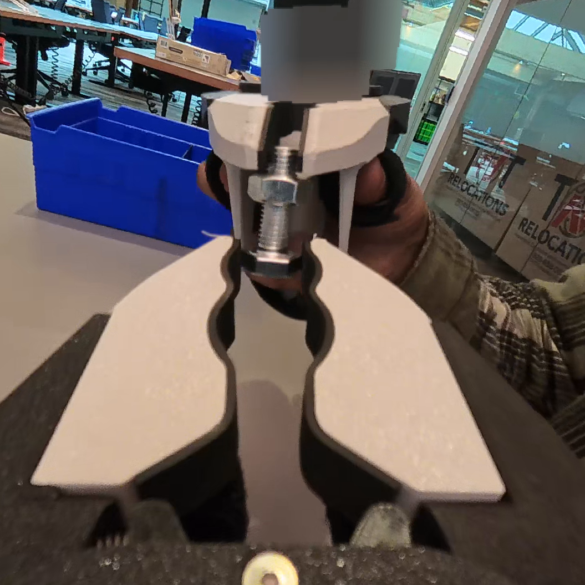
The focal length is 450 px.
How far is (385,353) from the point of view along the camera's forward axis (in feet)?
0.287

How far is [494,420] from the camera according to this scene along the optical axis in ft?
0.250

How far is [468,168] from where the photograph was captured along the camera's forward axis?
394.6 centimetres

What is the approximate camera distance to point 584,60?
3.054 m

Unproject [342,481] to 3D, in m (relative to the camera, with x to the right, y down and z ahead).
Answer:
(0.008, 0.030, 0.072)

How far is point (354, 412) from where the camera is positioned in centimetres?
7.5

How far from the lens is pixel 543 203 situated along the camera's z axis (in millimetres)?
3020

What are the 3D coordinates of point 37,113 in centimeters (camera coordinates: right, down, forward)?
(-26.8, -18.7, 45.0)

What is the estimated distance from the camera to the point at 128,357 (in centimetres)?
8.3

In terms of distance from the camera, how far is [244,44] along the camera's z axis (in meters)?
2.169

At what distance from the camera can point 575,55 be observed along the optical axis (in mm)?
3082

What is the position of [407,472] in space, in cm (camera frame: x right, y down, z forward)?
(1.7, 2.6, 6.7)
